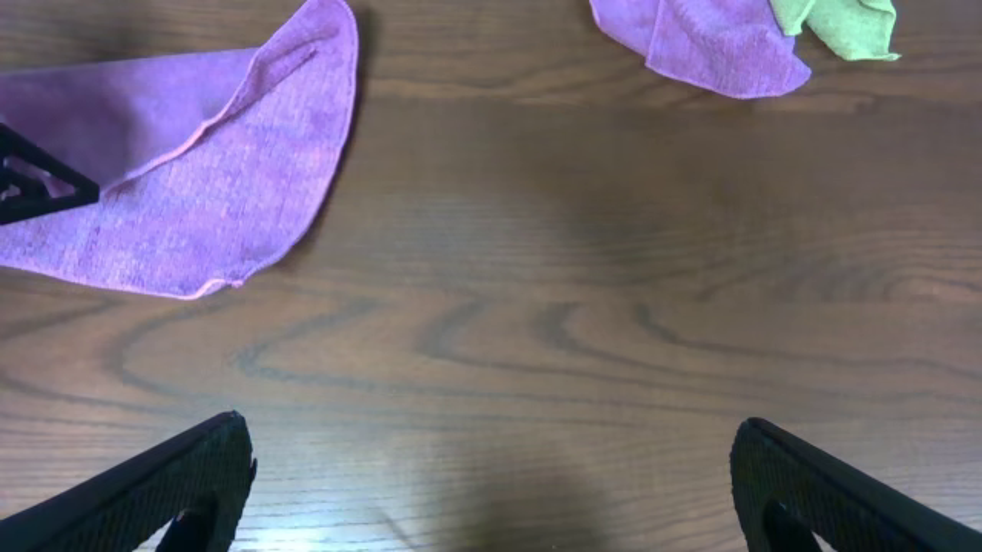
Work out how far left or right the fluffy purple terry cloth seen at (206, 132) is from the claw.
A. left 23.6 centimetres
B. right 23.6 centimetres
A.
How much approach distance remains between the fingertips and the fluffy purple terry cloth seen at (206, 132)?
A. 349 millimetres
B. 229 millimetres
A.
